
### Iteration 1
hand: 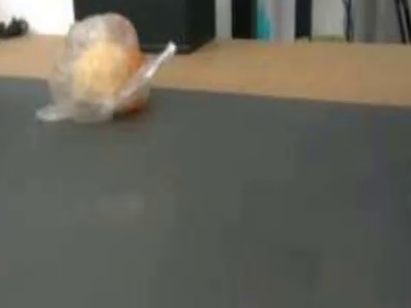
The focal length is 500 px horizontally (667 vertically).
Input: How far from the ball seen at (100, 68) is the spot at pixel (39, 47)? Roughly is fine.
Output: 431 mm.
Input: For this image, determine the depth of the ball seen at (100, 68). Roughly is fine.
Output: 508 mm.

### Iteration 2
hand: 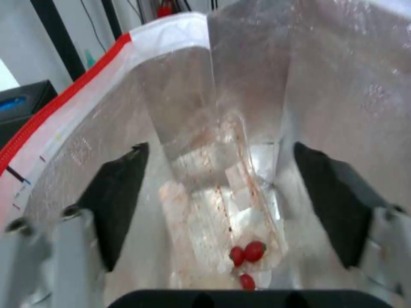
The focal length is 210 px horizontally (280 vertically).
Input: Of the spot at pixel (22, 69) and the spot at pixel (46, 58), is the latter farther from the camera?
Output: Yes.
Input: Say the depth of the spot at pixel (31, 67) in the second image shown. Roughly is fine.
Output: 653 mm.
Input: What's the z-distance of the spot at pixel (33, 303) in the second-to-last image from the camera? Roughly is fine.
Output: 267 mm.
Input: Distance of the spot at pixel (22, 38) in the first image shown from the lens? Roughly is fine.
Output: 951 mm.
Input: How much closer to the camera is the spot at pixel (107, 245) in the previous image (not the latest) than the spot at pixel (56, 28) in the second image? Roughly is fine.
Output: 345 mm.
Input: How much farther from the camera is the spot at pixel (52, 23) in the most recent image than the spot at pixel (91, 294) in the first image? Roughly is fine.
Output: 378 mm.
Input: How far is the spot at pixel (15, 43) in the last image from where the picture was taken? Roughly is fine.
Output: 609 mm.
